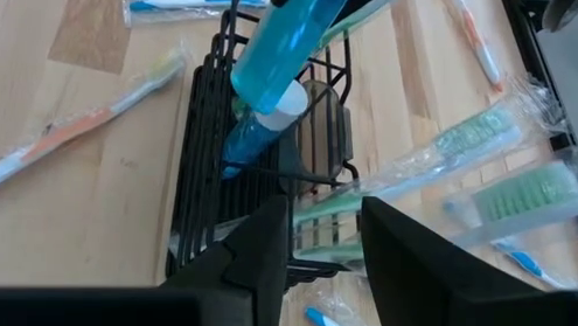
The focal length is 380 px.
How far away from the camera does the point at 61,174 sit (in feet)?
0.748

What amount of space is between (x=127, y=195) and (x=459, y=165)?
192mm

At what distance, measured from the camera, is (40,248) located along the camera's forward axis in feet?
0.690

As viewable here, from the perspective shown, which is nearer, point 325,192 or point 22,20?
point 325,192

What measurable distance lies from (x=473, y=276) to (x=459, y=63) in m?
0.447

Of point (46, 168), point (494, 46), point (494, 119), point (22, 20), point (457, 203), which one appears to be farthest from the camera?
point (494, 46)

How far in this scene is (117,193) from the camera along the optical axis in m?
0.237

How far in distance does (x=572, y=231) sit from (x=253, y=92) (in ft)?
1.395

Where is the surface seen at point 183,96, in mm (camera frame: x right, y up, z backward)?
(-79, 50, -281)

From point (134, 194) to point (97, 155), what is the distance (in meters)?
0.034

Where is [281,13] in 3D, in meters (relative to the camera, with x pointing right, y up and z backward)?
(-0.003, 0.060, -0.148)

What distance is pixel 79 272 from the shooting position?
0.214 metres

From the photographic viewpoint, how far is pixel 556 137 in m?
0.462

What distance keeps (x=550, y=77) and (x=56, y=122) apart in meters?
0.562

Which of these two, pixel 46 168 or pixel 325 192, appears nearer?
pixel 325 192

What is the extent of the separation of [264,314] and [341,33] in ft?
0.635

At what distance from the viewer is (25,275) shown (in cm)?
20.3

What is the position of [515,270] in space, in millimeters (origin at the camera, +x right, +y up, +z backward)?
(213, -101, -358)

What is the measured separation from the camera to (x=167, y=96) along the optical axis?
27.5 cm

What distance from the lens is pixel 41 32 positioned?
0.254m

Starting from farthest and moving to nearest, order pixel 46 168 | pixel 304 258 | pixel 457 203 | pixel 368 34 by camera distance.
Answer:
pixel 368 34 > pixel 457 203 > pixel 46 168 > pixel 304 258

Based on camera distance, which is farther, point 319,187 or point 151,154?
point 151,154

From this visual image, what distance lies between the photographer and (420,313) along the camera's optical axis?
0.222 ft
